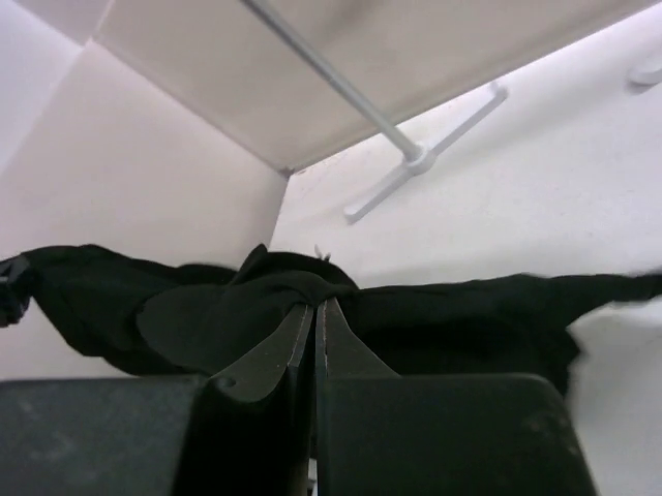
The point at (598, 131) or the point at (263, 131), farther from camera?
Answer: the point at (263, 131)
If you measured straight from the point at (567, 173) to the point at (272, 372) with a ruler, what would you get? Measure in centimetres. A rough figure will do.
Answer: 59 cm
Camera-to-point at (272, 372) range? Measure in centimetres. A rough figure will do.
Answer: 8 cm
